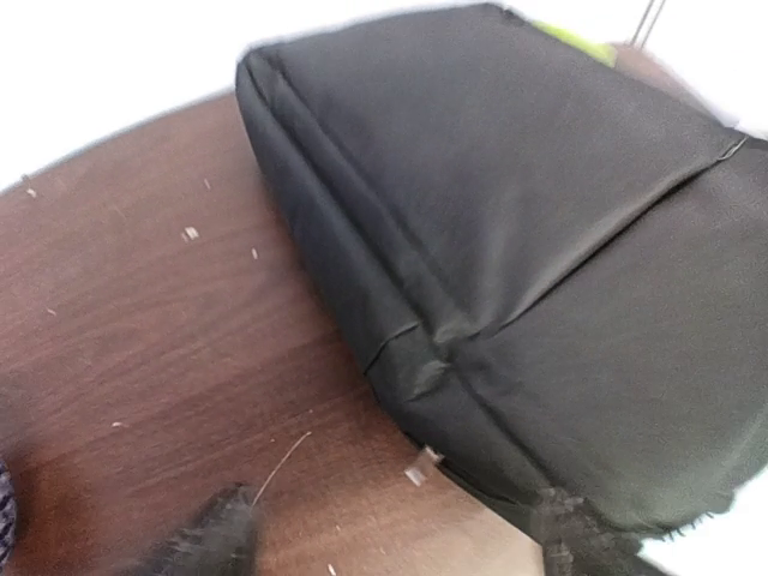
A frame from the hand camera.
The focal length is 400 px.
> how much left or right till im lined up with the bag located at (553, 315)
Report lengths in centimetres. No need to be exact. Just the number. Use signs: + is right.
+6
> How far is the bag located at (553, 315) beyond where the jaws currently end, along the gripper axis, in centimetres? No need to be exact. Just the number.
7
